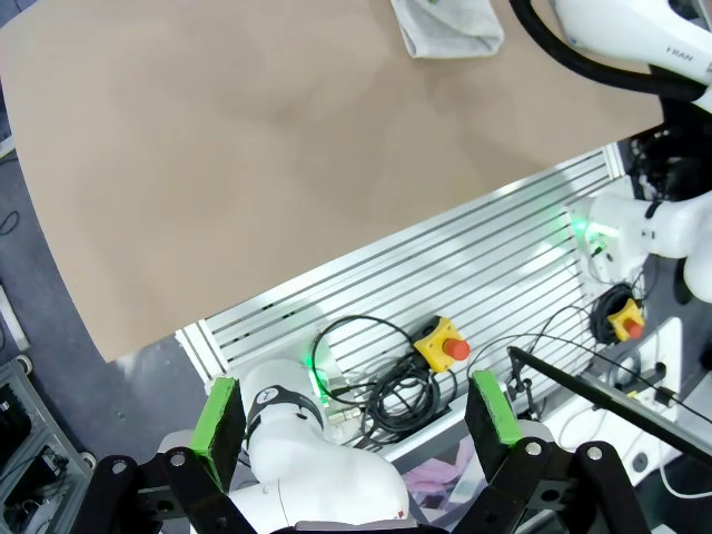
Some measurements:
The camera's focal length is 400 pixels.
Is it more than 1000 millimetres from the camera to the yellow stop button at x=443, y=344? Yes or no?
no
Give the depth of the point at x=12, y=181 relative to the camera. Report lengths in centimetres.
113 centimetres
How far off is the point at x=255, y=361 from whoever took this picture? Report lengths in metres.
0.72 metres
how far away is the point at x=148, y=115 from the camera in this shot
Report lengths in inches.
19 inches
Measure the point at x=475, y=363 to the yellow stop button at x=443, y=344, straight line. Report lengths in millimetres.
152 millimetres
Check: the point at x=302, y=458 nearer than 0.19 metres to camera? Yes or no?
no
